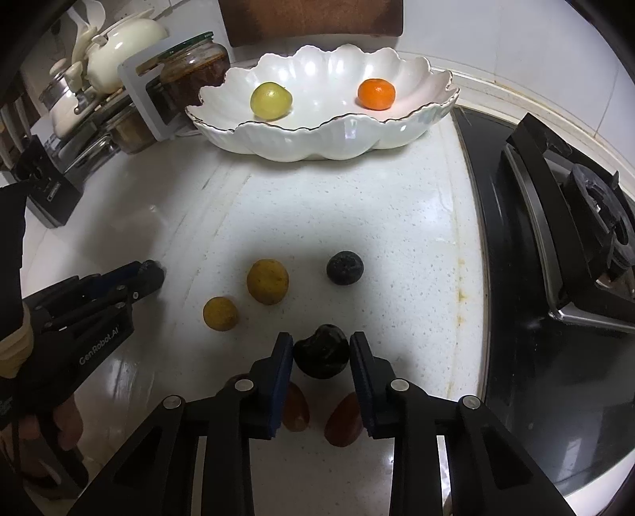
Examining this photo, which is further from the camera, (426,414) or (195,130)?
(195,130)

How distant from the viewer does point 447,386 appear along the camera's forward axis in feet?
0.38

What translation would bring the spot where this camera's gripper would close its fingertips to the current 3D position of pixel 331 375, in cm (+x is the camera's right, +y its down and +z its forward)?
(0.4, 1.5, -1.4)

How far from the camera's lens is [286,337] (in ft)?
0.37

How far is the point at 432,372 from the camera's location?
121 millimetres

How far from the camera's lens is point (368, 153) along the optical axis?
208 millimetres

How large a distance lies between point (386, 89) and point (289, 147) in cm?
15.6

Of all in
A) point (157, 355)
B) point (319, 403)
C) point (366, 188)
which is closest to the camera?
point (319, 403)

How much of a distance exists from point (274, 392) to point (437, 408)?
55 millimetres

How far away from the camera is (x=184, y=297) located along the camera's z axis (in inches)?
6.40

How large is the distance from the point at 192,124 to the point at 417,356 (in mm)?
397

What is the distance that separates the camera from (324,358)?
112 mm

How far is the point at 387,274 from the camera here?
15.2cm

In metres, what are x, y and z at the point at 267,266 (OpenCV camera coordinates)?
(-0.031, -0.004, 0.142)

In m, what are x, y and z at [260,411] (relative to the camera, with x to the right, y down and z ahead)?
(-0.020, 0.045, 0.069)

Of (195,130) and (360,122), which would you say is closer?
(360,122)

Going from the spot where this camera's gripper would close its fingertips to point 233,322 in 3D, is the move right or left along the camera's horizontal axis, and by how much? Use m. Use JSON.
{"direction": "left", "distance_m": 0.054}

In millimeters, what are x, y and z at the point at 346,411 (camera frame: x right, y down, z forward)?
(13, 69, 108)

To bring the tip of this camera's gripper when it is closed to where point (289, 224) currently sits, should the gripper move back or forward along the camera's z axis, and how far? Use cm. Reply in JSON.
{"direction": "forward", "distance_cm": 5.0}

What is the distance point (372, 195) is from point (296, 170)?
7.4cm

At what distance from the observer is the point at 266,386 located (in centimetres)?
7.8

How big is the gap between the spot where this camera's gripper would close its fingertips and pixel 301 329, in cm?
1.9

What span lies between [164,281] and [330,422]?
6.40 inches

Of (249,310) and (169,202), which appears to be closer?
(249,310)

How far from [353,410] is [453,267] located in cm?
11.0

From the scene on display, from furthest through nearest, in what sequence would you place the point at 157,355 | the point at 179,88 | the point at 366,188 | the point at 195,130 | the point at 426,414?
1. the point at 195,130
2. the point at 179,88
3. the point at 366,188
4. the point at 157,355
5. the point at 426,414

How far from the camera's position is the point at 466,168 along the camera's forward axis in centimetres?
18.9
